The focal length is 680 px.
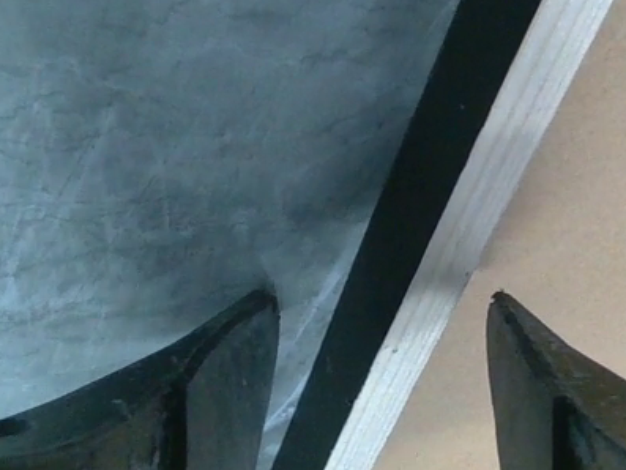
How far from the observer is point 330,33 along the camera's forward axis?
11.8cm

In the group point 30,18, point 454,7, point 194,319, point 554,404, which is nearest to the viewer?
point 554,404

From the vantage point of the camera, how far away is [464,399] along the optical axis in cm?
19.7

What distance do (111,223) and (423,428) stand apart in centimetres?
11.4

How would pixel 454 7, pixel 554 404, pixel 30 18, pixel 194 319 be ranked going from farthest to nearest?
pixel 194 319 > pixel 454 7 > pixel 30 18 > pixel 554 404

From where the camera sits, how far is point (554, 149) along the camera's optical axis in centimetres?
14.4

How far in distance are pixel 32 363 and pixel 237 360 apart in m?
0.048

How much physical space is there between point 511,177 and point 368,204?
3.1 centimetres

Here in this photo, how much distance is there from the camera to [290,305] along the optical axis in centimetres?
15.7

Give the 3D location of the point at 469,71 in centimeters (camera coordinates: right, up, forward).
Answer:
(2.9, 3.0, 12.4)

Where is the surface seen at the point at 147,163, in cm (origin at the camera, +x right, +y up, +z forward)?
(-2.8, 1.3, 12.3)

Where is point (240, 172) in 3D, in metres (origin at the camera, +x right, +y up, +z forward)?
(-0.013, 0.012, 0.130)

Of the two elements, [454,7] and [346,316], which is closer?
[454,7]

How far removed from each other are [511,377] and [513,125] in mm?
47

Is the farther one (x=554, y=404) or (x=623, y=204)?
(x=623, y=204)

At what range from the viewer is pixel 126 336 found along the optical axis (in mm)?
146

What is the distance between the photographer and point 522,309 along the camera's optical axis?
123 mm

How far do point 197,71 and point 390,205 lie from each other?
1.99 inches

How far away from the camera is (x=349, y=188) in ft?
0.465

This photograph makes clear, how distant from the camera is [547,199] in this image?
0.154m

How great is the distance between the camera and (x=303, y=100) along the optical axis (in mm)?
125

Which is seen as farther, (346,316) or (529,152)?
(346,316)
